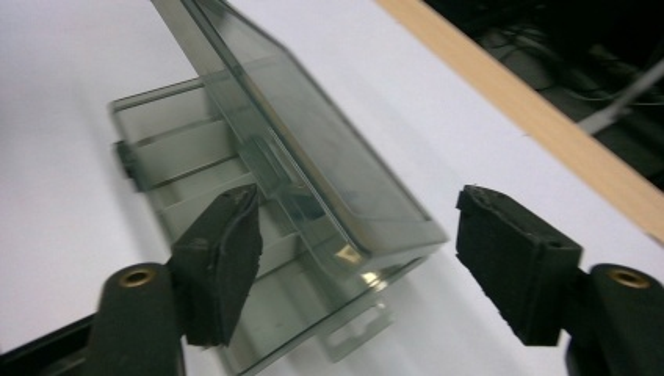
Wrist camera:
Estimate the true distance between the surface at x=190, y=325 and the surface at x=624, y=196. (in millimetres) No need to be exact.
421 millimeters
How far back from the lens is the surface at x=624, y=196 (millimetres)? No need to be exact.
338 millimeters
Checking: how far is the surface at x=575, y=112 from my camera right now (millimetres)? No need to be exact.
1407 millimeters
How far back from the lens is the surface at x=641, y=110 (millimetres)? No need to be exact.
1478 millimeters
